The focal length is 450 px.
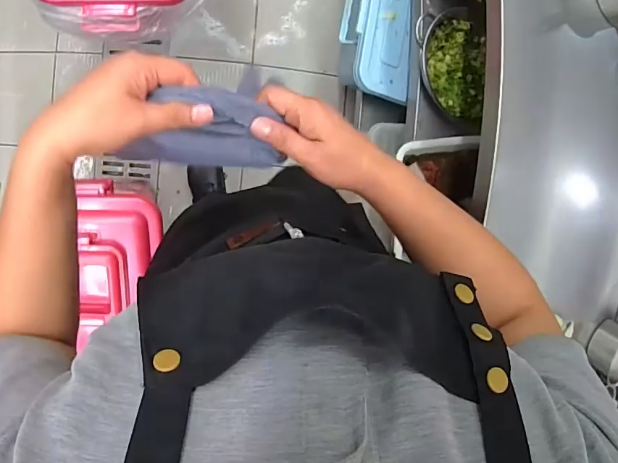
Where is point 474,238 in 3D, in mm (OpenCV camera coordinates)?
(152, 8, 385)

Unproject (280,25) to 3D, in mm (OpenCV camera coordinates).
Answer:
(-63, -618, 1245)

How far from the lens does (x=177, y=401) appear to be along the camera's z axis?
0.21 meters

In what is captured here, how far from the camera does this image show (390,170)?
39.8 centimetres

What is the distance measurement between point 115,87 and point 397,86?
2.577ft

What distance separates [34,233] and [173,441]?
0.657 ft

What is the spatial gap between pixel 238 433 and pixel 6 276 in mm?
233

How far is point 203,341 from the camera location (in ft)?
0.80

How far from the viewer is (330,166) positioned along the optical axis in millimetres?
383

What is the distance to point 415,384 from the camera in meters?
0.22

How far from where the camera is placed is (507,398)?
0.731 feet

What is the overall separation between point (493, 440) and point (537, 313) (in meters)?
0.21

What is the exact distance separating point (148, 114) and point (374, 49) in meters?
0.75

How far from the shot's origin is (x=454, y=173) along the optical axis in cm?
93.3

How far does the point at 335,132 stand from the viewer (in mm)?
387

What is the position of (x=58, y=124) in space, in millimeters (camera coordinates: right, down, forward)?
(-173, -76, 271)

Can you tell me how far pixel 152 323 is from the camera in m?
0.25
